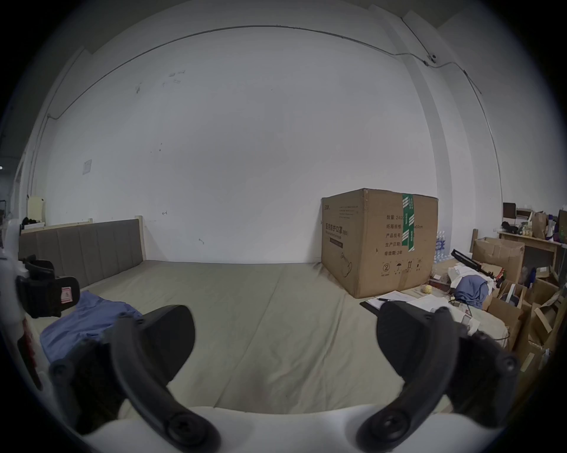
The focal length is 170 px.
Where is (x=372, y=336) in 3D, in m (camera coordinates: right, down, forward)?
(0.282, 0.347, 0.407)

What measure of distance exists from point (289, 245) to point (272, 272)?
0.949 ft

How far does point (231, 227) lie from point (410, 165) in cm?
176.4

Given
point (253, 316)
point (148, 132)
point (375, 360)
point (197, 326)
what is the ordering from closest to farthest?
point (375, 360), point (197, 326), point (253, 316), point (148, 132)

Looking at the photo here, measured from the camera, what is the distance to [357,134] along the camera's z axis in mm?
1217

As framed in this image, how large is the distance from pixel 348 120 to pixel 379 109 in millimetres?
435

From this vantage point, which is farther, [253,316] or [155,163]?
[155,163]

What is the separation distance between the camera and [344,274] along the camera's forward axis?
32.55 inches

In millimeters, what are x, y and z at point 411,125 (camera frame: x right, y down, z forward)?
(1403, -1107, 1254)

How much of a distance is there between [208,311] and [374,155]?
1.61 meters

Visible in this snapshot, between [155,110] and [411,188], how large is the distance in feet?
8.54

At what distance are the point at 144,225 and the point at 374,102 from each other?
243.0 centimetres

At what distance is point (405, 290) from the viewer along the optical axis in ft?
2.26

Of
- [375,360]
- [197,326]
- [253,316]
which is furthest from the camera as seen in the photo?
[253,316]

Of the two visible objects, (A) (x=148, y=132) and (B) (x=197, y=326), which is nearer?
(B) (x=197, y=326)

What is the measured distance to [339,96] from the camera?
3.840 feet

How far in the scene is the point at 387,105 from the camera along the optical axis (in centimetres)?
121.2

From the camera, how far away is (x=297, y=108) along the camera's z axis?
3.805 feet

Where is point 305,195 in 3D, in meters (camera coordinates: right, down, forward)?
(0.168, -0.237, 1.232)

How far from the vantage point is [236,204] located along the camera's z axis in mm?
1193

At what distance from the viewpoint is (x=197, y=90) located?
1062mm

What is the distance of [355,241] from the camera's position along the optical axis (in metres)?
0.72

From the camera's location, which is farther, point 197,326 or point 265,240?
point 265,240
